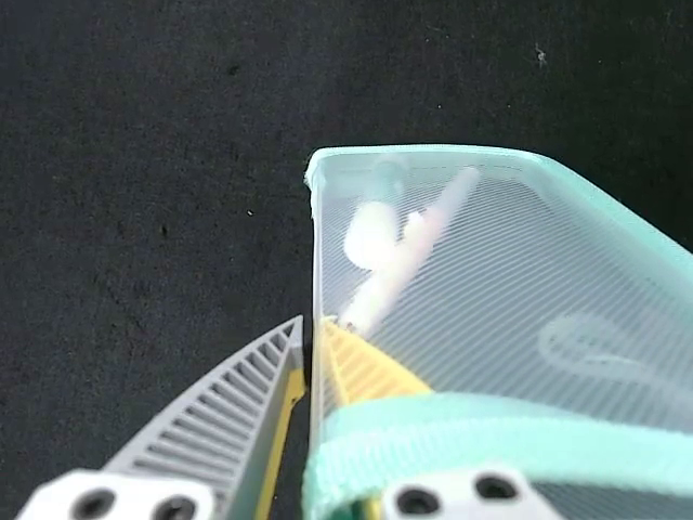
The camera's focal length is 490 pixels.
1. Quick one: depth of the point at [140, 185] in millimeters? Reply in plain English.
Maybe 238 millimeters.
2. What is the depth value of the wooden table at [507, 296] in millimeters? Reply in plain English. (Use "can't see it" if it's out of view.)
can't see it
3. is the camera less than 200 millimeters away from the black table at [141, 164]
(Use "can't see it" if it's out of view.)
no
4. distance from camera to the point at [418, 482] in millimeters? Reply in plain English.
The depth is 73 millimeters.
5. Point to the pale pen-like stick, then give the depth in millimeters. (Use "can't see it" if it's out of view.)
[410, 248], 209 millimeters
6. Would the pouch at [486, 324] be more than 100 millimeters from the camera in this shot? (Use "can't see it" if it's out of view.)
yes
